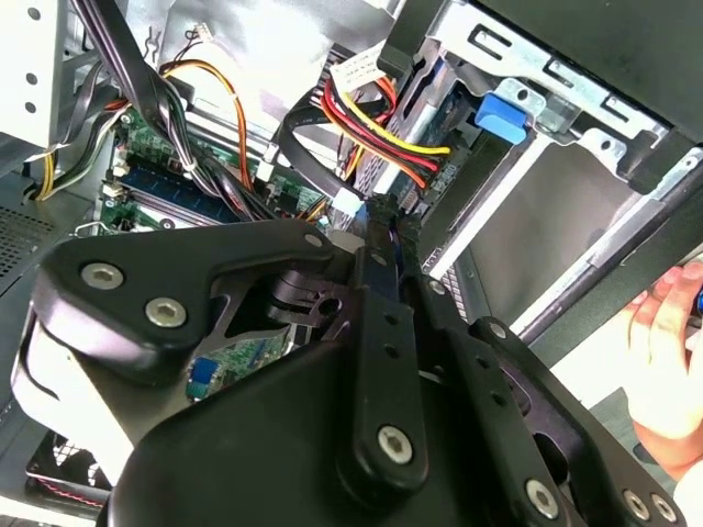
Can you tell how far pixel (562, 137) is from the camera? Approx. 5.9 inches.
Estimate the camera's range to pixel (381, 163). Approx. 7.5 inches.
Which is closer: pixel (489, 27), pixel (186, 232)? Pixel (186, 232).
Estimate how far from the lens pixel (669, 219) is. Approx. 5.7 inches.
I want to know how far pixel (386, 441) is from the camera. Approx. 2.5 inches.
